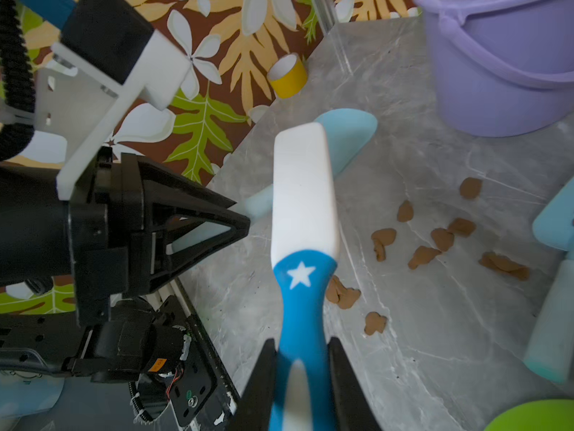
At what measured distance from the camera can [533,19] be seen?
0.596 ft

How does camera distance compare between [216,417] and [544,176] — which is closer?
[544,176]

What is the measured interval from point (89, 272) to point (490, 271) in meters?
0.340

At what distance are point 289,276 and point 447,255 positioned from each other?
0.258 m

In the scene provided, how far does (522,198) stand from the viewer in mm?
263

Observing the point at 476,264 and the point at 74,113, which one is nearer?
the point at 74,113

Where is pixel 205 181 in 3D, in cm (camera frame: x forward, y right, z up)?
(65.9, -21.7, 8.6)

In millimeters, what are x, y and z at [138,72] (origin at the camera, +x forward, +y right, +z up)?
(121, -72, 65)

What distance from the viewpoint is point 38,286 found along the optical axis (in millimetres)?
136

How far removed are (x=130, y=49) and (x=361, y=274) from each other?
0.998 ft

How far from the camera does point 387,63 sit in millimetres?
475

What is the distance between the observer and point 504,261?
244 millimetres

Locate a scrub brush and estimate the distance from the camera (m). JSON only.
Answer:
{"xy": [304, 187], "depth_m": 0.128}

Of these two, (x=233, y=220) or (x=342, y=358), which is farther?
(x=233, y=220)

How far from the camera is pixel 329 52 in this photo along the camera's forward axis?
600 millimetres

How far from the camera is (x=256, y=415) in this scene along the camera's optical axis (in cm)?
6.2

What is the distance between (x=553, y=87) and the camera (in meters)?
0.210

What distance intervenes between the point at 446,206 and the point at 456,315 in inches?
4.89
